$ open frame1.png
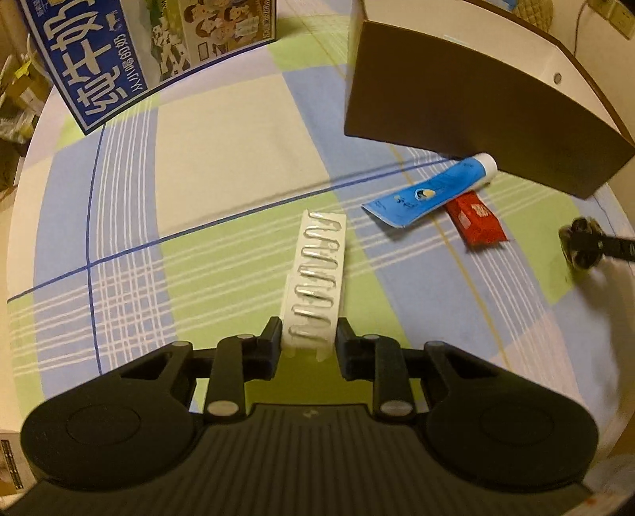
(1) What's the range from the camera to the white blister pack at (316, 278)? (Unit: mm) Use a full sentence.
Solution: In this image, the depth of the white blister pack at (316, 278) is roughly 154 mm.
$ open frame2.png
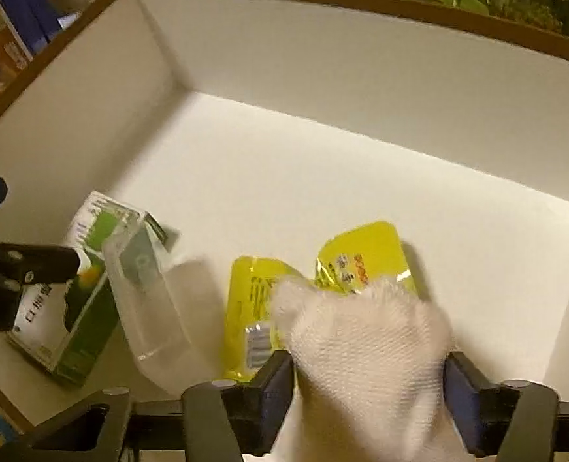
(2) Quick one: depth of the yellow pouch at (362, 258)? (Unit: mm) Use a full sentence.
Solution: The distance from the camera to the yellow pouch at (362, 258) is 258 mm.
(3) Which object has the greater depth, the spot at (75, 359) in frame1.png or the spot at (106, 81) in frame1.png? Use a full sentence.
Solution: Of the spot at (75, 359) in frame1.png and the spot at (106, 81) in frame1.png, the camera is farther from the spot at (106, 81) in frame1.png.
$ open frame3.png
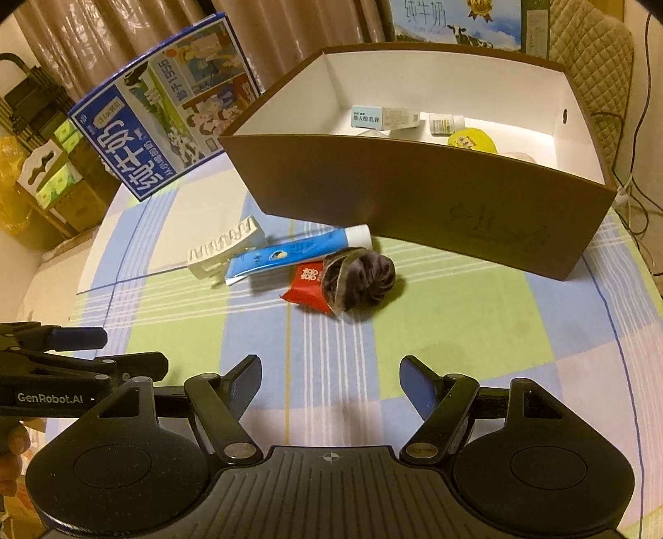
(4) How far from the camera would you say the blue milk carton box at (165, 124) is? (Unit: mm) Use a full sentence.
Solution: Judging by eye, the blue milk carton box at (165, 124) is 393 mm from the camera.
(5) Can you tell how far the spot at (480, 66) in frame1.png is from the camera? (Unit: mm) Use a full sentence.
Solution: The spot at (480, 66) in frame1.png is at a depth of 166 mm.
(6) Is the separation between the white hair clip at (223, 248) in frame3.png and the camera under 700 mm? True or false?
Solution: true
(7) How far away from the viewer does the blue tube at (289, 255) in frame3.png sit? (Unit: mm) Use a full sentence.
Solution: Along the camera's viewing axis, the blue tube at (289, 255) in frame3.png is 300 mm out.
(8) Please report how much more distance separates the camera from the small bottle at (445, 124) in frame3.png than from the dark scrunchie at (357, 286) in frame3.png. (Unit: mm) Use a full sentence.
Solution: From the viewpoint, the small bottle at (445, 124) in frame3.png is farther than the dark scrunchie at (357, 286) in frame3.png by approximately 107 mm.
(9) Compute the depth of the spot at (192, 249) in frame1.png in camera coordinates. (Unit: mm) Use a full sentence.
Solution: The spot at (192, 249) in frame1.png is at a depth of 219 mm.
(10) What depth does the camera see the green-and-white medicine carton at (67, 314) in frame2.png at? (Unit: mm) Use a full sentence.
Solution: From the lens, the green-and-white medicine carton at (67, 314) in frame2.png is about 279 mm away.
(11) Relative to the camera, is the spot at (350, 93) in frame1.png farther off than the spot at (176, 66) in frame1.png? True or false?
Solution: false
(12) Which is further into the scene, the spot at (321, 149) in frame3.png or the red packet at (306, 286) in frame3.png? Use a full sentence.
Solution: Of the spot at (321, 149) in frame3.png and the red packet at (306, 286) in frame3.png, the more remote from the camera is the red packet at (306, 286) in frame3.png.
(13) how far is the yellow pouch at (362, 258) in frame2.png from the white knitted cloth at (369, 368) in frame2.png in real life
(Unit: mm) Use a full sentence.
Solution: distance from the white knitted cloth at (369, 368) in frame2.png to the yellow pouch at (362, 258) in frame2.png is roughly 142 mm
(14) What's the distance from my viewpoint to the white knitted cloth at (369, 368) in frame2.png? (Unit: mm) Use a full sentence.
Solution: The depth of the white knitted cloth at (369, 368) in frame2.png is 119 mm.
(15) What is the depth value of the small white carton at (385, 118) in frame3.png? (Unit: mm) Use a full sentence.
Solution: The small white carton at (385, 118) in frame3.png is at a depth of 298 mm.
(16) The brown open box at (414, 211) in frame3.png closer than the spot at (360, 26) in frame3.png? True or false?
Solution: true
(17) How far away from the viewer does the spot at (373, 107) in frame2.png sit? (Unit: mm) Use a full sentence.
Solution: Relative to the camera, the spot at (373, 107) in frame2.png sits at a depth of 304 mm.
